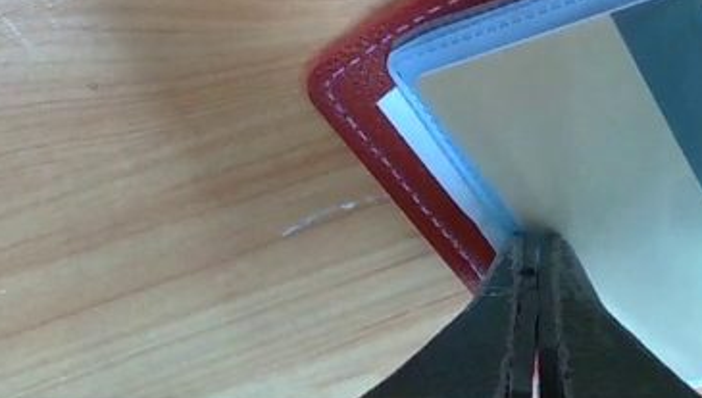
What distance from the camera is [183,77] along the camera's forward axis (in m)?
0.129

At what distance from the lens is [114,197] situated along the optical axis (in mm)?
136

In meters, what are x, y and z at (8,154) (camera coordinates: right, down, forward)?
(-0.047, -0.007, 0.131)

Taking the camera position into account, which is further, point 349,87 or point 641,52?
point 349,87

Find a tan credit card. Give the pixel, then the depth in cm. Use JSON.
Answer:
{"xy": [618, 166], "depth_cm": 12.2}

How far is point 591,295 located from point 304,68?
0.056 m

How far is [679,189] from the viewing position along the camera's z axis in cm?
11.9

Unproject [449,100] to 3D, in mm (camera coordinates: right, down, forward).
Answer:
(15, -15, 128)

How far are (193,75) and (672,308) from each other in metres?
0.086

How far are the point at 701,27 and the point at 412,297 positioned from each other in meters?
0.073

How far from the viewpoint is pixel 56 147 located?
5.17 inches

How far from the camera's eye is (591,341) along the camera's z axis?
9.2 cm

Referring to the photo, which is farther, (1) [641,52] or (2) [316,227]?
(2) [316,227]

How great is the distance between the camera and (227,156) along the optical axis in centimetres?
13.6

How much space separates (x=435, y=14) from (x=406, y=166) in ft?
0.083

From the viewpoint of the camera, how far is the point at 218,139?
134 millimetres

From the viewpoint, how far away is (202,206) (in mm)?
139
